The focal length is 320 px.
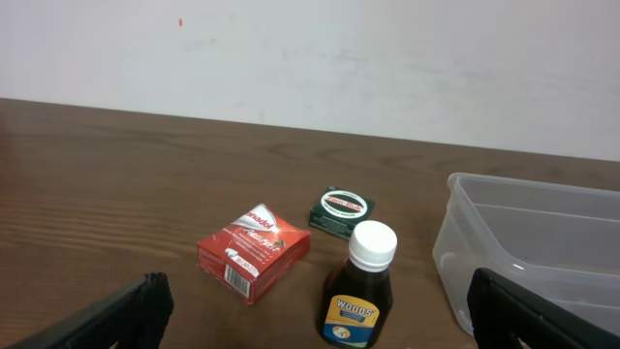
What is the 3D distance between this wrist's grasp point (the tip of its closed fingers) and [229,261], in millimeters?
198

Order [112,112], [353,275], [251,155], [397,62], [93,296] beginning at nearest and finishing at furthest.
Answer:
[353,275], [93,296], [251,155], [397,62], [112,112]

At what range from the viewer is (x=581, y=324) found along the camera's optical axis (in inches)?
2.42

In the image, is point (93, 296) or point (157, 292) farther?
point (93, 296)

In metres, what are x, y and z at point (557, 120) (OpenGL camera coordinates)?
(0.479, 0.107, -0.610)

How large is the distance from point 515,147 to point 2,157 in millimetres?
869

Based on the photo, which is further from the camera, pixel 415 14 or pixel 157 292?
pixel 415 14

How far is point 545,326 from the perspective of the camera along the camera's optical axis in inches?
2.53

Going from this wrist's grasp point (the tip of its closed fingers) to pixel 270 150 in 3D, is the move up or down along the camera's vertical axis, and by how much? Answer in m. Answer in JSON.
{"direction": "up", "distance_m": 0.075}

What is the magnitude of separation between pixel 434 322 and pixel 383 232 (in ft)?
0.448

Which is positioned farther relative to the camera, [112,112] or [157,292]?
[112,112]

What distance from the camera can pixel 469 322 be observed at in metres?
0.277

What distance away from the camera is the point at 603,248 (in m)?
0.367

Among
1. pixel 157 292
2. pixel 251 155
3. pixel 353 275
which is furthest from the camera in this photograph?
pixel 251 155

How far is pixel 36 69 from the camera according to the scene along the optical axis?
56.1 centimetres

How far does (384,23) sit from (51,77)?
0.602m

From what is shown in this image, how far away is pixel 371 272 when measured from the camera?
0.208 meters

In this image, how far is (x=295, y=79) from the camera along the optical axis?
568 mm

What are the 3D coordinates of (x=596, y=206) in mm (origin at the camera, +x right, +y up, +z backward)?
(305, -34, -335)

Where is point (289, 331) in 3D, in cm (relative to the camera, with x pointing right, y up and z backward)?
(-2.0, -13.0, -26.1)

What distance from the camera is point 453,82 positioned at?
1.874 ft

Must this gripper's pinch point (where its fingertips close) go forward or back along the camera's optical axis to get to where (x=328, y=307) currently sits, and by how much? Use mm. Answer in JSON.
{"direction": "forward", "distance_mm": 141}

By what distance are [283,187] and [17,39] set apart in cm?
53.6

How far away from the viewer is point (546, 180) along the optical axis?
1.802ft

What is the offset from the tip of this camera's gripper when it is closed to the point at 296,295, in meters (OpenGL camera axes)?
(-0.014, -0.078, -0.197)

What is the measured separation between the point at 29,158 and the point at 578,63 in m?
0.892

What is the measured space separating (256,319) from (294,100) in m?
0.416
